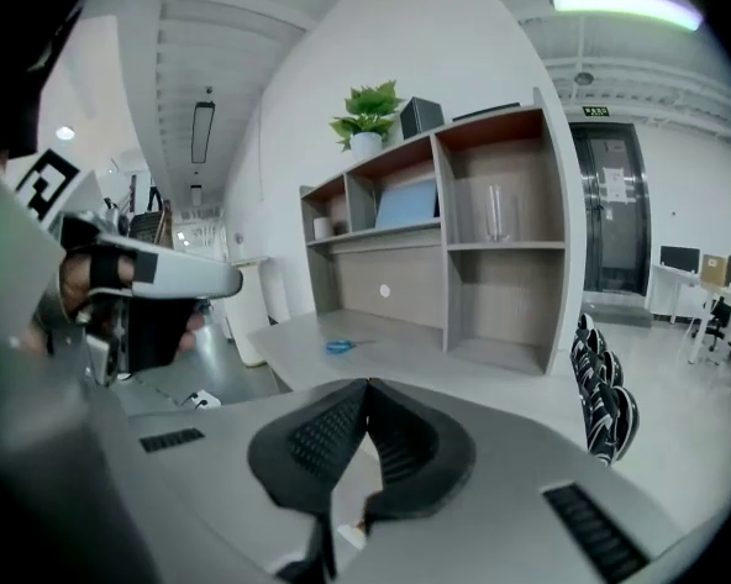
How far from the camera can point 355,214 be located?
0.592 metres

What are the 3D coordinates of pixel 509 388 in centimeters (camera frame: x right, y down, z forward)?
(28.8, 19.6, 29.3)

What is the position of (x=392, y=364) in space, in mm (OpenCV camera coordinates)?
(66, 183, 447)

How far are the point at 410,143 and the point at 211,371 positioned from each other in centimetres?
175.5

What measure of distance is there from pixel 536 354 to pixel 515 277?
0.693ft

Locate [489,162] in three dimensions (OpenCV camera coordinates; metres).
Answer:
(0.324, -0.342, 0.371)

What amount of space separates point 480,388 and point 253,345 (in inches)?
27.75

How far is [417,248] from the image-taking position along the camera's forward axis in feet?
1.935

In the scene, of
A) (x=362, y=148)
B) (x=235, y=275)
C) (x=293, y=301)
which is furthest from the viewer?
(x=293, y=301)

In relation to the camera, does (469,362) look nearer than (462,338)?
Yes

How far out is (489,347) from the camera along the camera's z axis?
0.441m

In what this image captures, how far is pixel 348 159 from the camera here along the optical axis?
27.24 inches

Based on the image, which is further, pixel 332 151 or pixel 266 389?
pixel 266 389

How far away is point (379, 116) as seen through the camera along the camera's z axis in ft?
1.494

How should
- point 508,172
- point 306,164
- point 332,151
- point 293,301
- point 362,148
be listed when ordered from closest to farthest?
point 508,172
point 362,148
point 332,151
point 306,164
point 293,301

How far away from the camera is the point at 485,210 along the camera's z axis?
418mm

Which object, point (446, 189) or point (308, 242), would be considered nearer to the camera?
point (446, 189)

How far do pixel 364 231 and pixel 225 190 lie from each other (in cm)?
423.0

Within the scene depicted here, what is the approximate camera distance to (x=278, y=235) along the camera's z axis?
1.366 m

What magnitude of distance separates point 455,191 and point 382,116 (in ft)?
1.120

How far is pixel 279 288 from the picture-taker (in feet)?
5.164

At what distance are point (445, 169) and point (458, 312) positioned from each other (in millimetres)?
383

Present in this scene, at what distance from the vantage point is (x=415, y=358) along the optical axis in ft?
1.506
